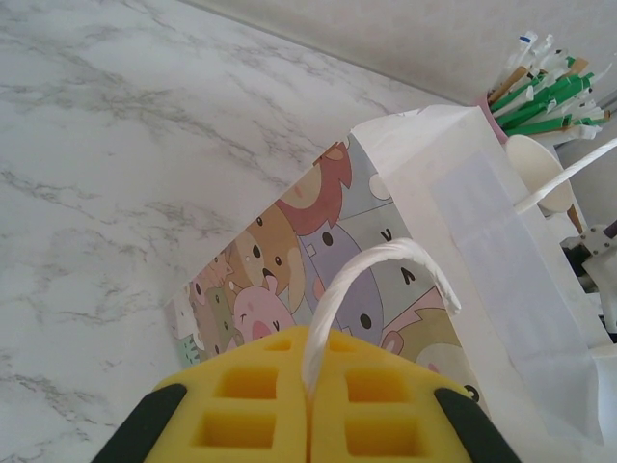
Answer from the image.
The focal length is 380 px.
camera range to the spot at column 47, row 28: 41.5 centimeters.
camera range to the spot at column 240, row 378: 7.1 centimeters.
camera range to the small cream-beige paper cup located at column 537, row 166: 37.0 centimeters.
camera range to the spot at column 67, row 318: 30.8 centimeters.
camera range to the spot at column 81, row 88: 40.3 centimeters.
